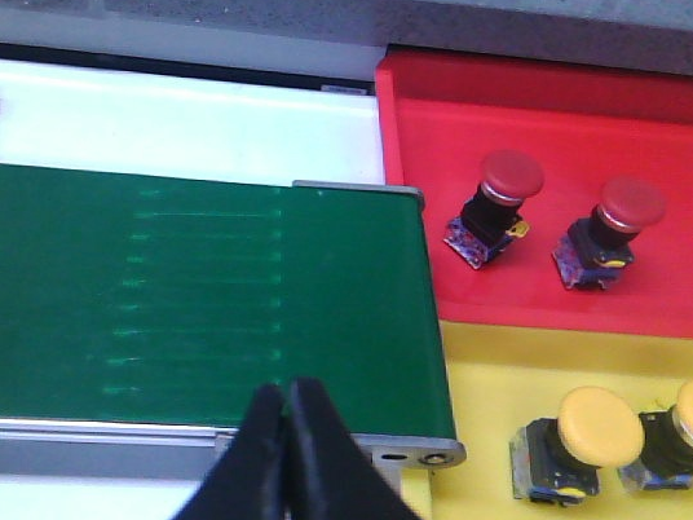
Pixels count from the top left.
<question>I need to line up with the yellow button @ <600, 428>. How far sideways?</question>
<answer>right: 137 mm</answer>
<question>how far is the hand from the yellow tray @ <511, 373> at the finger tips</question>
<answer>303 mm</answer>
<question>How far must the jaws travel forward to reach the level of the yellow button @ <600, 428>?</question>
<answer>146 mm</answer>
